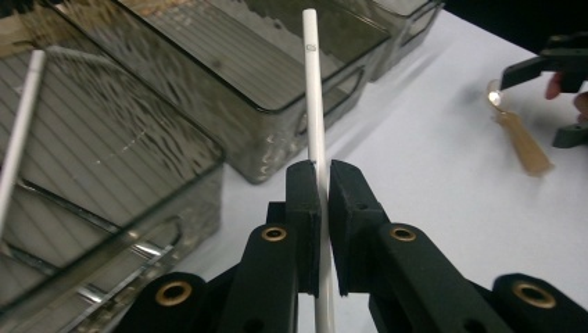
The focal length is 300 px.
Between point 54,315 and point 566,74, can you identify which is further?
point 566,74

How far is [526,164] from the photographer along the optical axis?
0.295 metres

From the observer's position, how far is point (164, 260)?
0.161 metres

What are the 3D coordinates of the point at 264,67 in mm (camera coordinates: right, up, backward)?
(-31, 103, -312)

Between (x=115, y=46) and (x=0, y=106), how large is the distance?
93 millimetres

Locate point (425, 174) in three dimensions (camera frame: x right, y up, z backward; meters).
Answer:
(0.117, -0.007, -0.268)

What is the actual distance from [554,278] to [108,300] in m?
0.302

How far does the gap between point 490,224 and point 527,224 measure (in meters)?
0.039

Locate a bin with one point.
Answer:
[278, 104]

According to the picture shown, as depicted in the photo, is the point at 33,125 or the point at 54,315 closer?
the point at 54,315

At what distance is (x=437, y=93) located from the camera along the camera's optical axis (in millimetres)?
346

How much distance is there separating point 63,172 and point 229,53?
0.189 meters

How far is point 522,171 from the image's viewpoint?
0.972 ft

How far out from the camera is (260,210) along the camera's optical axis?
21.6cm

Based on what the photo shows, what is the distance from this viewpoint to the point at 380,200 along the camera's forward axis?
242 mm

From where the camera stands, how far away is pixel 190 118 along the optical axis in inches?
6.06

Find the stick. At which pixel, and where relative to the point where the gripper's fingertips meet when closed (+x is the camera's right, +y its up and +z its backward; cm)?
(315, 117), offset (-0.2, 2.6, 0.2)

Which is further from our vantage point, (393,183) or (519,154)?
(519,154)

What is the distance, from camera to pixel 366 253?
3.01 inches
